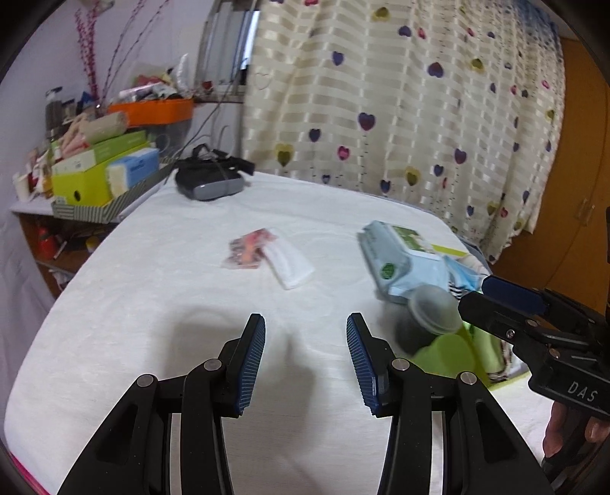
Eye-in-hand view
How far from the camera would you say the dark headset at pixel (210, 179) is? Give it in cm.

40.6 centimeters or so.

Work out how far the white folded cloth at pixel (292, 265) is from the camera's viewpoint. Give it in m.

Around 0.294 meters.

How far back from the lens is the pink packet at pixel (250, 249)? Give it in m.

0.290 meters or so.

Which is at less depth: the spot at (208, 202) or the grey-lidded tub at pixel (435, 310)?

The grey-lidded tub at pixel (435, 310), it seems.

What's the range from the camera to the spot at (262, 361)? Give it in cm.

The spot at (262, 361) sits about 20.3 centimeters away.

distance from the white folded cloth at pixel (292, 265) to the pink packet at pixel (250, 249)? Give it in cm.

approx 5.6 centimeters

